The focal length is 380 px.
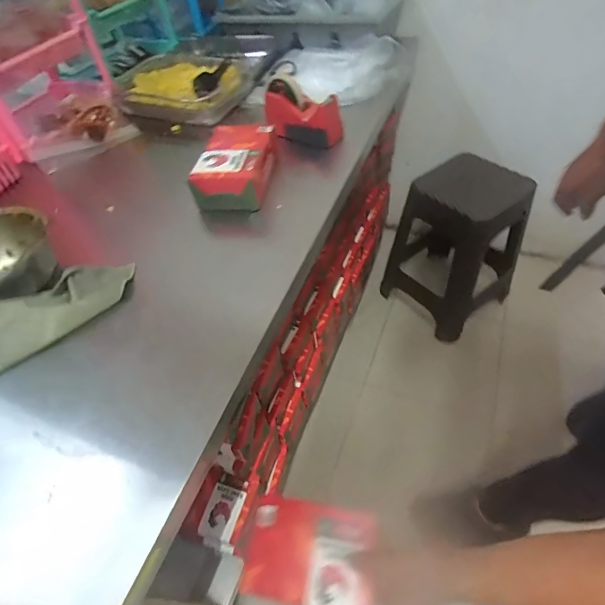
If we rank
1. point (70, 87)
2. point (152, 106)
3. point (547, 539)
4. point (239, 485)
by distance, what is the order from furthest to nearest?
point (70, 87)
point (152, 106)
point (239, 485)
point (547, 539)

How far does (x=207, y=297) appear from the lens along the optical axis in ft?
3.047

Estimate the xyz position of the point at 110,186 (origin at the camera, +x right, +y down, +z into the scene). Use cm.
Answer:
(-39.6, -23.8, 78.4)

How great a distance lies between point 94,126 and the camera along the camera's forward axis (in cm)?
81.4

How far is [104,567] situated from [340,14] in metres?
1.541

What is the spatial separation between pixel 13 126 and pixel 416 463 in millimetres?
1282

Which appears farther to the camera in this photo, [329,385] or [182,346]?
[329,385]

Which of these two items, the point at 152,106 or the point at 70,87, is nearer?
the point at 152,106

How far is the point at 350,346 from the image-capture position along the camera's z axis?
1347mm

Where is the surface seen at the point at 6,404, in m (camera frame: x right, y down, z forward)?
(-0.597, 0.206, 0.765)

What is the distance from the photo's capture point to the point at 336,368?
50.10 inches

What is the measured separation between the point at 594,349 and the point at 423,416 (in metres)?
0.565

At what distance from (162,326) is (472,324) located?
3.401ft

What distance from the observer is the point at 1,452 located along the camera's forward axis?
2.543 feet

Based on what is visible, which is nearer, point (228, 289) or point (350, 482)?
point (228, 289)

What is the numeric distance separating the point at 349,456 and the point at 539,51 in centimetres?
132.0

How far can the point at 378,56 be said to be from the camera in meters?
0.889

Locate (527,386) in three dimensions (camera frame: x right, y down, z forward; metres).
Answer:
(0.704, 0.263, 1.179)

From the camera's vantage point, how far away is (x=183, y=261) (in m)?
0.851

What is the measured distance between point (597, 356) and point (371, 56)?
107.9 cm

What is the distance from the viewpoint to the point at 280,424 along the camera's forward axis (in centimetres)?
86.8

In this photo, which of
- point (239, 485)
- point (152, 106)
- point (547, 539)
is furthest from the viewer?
point (152, 106)

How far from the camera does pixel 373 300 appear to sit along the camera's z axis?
149.0 cm
